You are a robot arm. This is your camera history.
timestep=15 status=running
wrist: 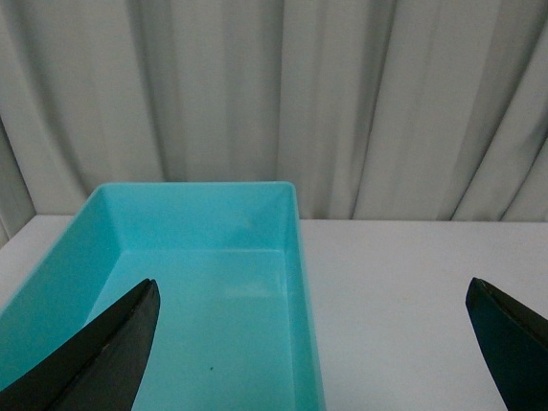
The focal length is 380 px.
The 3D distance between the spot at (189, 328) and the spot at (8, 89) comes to 37.5 centimetres.
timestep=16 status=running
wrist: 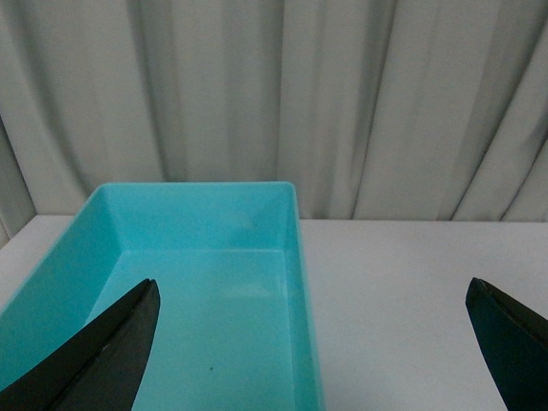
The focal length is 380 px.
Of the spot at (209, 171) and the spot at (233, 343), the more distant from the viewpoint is the spot at (209, 171).
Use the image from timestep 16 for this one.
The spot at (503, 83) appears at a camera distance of 48.5 centimetres.
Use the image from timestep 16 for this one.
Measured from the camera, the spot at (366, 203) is 57.8 centimetres away.
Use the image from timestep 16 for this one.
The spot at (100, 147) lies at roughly 53.3 centimetres from the camera.
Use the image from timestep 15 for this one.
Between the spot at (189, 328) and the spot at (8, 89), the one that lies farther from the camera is the spot at (8, 89).
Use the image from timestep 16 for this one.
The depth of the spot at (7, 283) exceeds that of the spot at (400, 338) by 6.6 centimetres.
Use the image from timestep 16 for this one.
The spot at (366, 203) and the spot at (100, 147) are 39.4 centimetres apart.
